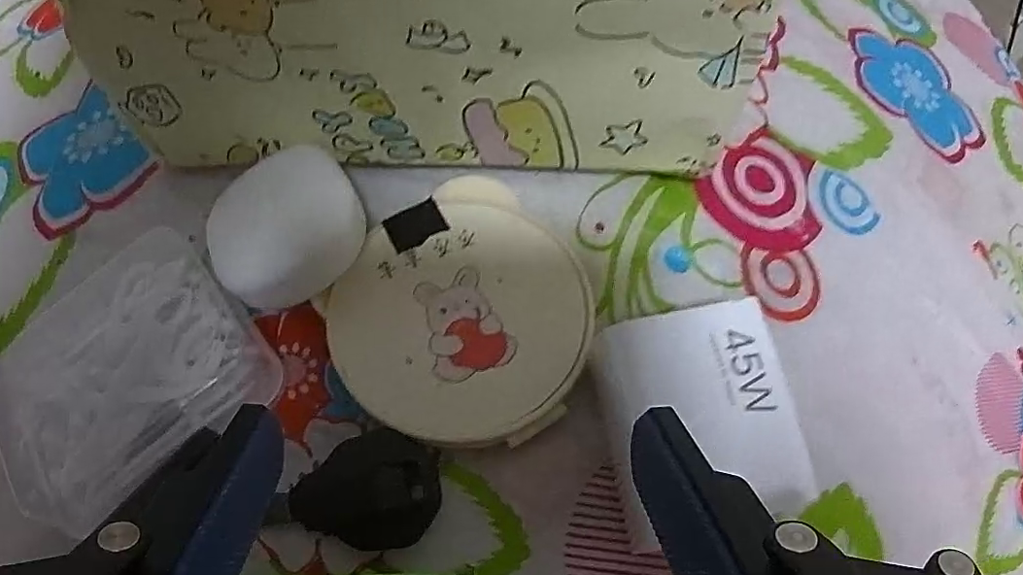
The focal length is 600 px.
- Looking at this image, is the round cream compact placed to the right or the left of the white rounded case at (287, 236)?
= right
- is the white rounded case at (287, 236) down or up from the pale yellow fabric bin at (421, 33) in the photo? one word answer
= down
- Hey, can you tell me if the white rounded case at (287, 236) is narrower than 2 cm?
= no
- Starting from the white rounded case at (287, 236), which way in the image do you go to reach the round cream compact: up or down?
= down
